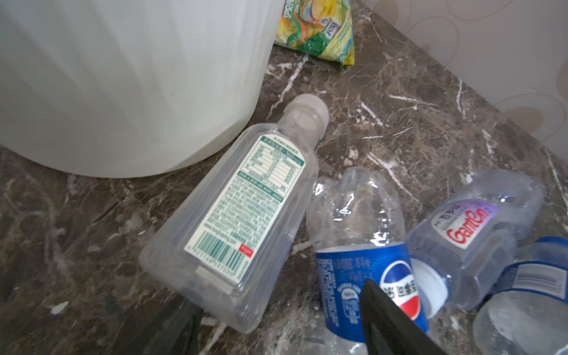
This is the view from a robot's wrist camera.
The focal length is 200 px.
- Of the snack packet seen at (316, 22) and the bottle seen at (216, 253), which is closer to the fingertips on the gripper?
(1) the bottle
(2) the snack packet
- 1
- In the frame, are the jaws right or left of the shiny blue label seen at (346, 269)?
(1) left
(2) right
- 1
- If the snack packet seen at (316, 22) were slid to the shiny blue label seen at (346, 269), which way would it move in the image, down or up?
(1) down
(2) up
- 1
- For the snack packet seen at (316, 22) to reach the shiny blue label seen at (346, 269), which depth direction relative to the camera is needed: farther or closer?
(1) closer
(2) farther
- 1
